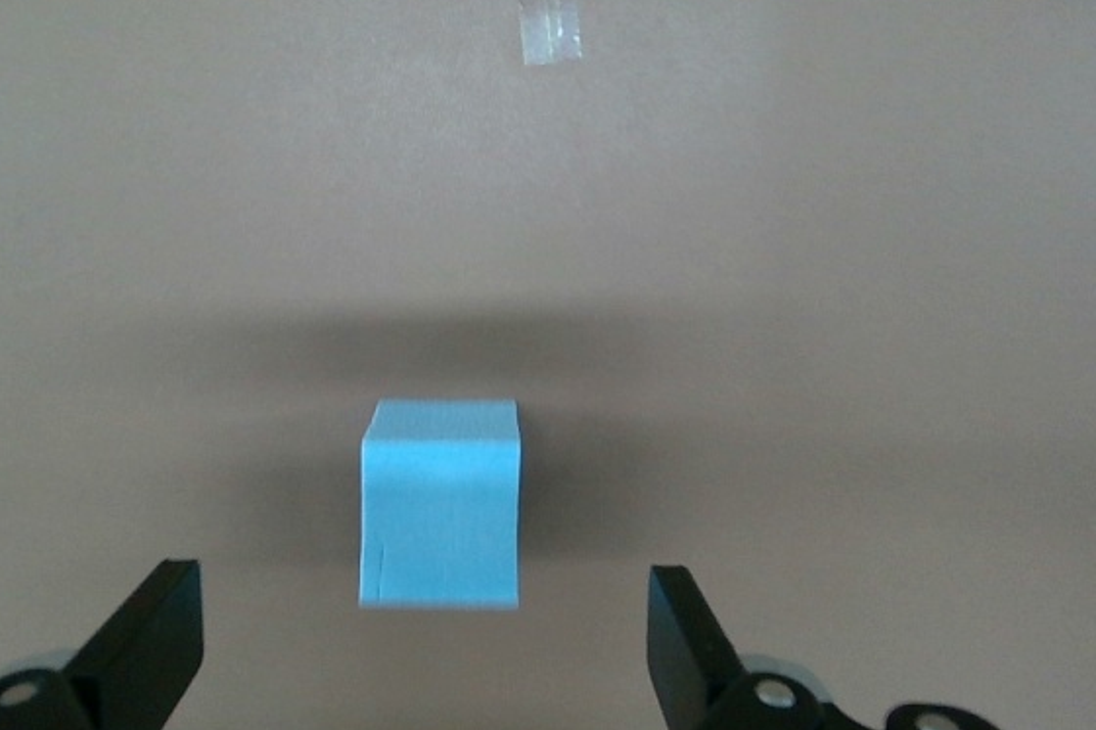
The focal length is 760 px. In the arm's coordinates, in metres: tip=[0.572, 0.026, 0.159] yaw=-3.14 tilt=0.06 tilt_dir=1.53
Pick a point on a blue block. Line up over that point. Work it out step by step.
Blue block: pixel (441, 460)
Where the gripper would land: (453, 378)
Error right in the image ≈ -0.003 m
Error up in the image ≈ -0.015 m
Image right, in the arm's axes = (cos(yaw), sin(yaw)) = (cos(-3.14), sin(-3.14)) = (-1.000, -0.002)
Image up, in the arm's axes = (-sin(yaw), cos(yaw)) = (0.002, -1.000)
Move = error right × image right + error up × image up = -0.003 × (-1.000, -0.002) + (-0.015) × (0.002, -1.000) = (0.003, 0.015) m
Goal = tip + move = (0.572, 0.026) + (0.003, 0.015) = (0.575, 0.041) m
Length of the move = √(0.003² + 0.015²) = 0.015 m
Already lined up (within 0.02 m)? 0.015 < 0.02, so yes
